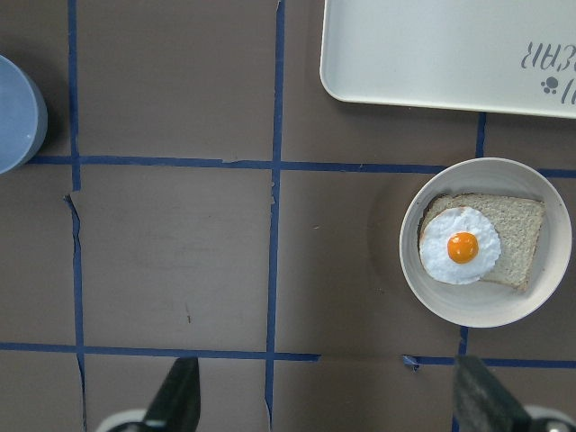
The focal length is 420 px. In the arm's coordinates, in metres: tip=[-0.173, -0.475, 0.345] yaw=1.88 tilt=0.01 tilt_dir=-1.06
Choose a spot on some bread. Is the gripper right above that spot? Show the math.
Bread: at (517, 218)
Spot straight below the gripper: (303, 233)
Offset right in the image ≈ 0.247 m
Offset up in the image ≈ 0.019 m
Image right, in the arm's axes = (cos(yaw), sin(yaw)) = (cos(1.88), sin(1.88)) = (-0.304, 0.953)
Image up, in the arm's axes = (-sin(yaw), cos(yaw)) = (-0.953, -0.304)
Move = offset right · image right + offset up · image up = 0.247 · (-0.304, 0.953) + 0.019 · (-0.953, -0.304) = (-0.093, 0.230) m
Goal = tip + move = (-0.173, -0.475) + (-0.093, 0.230) = (-0.266, -0.245) m
Length of the move = √((-0.093)² + 0.230²) = 0.248 m
Lined up (within 0.02 m)? 0.248 ≥ 0.02, so no
